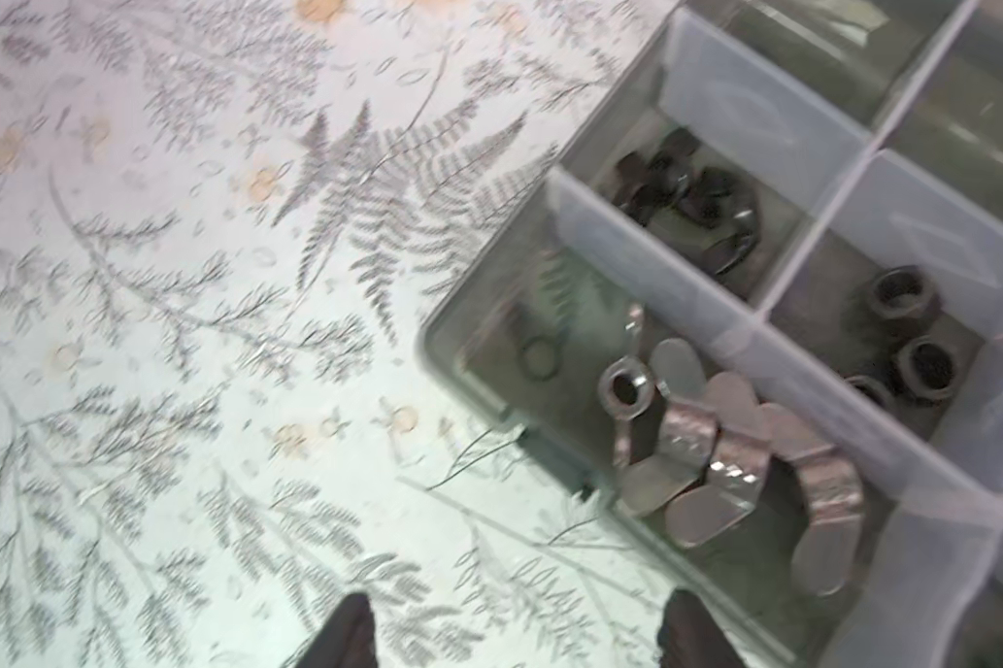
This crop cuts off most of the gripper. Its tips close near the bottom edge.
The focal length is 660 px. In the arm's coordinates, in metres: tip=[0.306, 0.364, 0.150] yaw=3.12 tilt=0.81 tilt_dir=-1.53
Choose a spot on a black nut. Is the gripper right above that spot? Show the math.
Black nut: pixel (901, 293)
Where the gripper would land: (536, 563)
Error right in the picture ≈ 0.128 m
Error up in the picture ≈ 0.082 m
Picture right, in the arm's axes = (cos(yaw), sin(yaw)) = (cos(3.12), sin(3.12)) = (-1.000, 0.022)
Picture up, in the arm's axes = (-sin(yaw), cos(yaw)) = (-0.022, -1.000)
Move = error right · picture right + error up · picture up = 0.128 · (-1.000, 0.022) + 0.082 · (-0.022, -1.000) = (-0.130, -0.079) m
Goal = tip + move = (0.306, 0.364) + (-0.130, -0.079) = (0.176, 0.285) m
Length of the move = √((-0.130)² + (-0.079)²) = 0.152 m
Lined up (within 0.02 m)? 0.152 ≥ 0.02, so no
